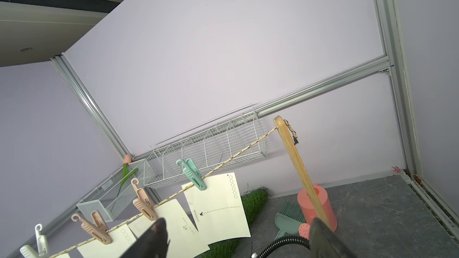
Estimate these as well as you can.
Which side would I find the teal clothespin seen at [190, 170] on relative to my fingers, left or right?
Answer: left
After going 60 mm forward, am I still short of the tan clothespin seen at [96, 230]?
Answer: Yes
What is the two-direction offset between the gripper axis and the tan clothespin seen at [96, 230] (mm)? No need to be exact. Just the number. Positive means right and up.
Answer: [-238, -197]
How much more must the gripper move forward for its fingers to be level with the teal clothespin seen at [190, 170] (mm)? No need to be exact. Just the number.
Answer: 183
